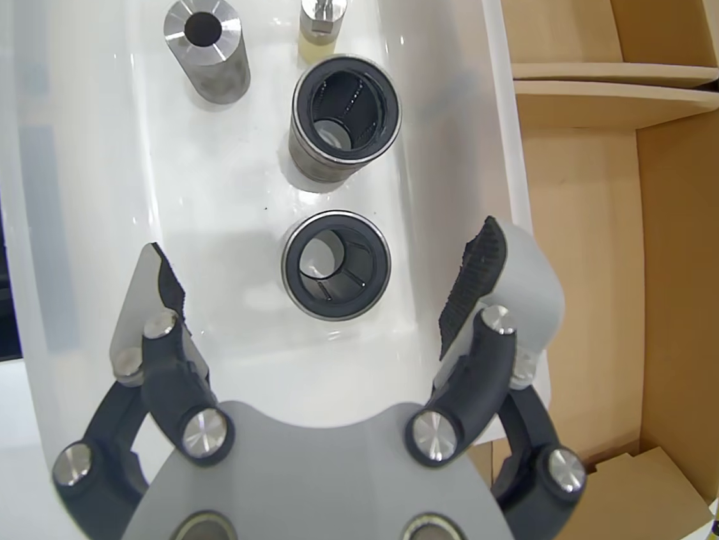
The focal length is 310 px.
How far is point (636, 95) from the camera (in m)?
0.172
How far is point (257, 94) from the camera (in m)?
0.204
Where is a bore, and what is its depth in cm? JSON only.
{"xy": [203, 29], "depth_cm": 15.3}
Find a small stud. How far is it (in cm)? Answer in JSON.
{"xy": [318, 18], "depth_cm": 16.4}
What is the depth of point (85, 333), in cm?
18.7
